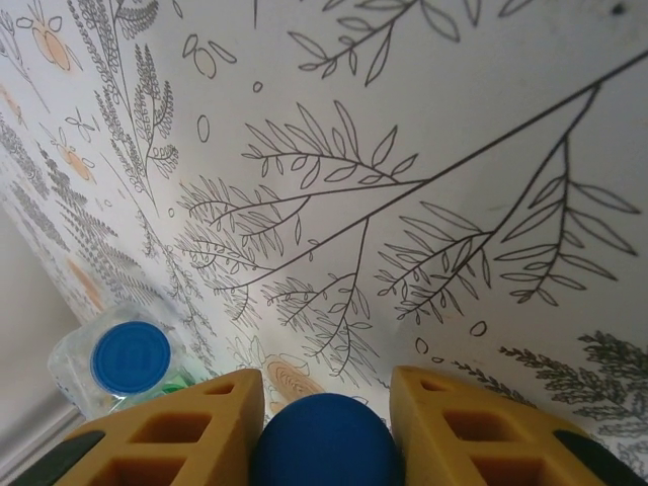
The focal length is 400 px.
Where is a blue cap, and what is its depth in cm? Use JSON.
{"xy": [132, 354], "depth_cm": 17.4}
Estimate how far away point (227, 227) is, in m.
0.110
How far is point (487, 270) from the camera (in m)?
0.063
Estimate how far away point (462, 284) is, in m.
0.068
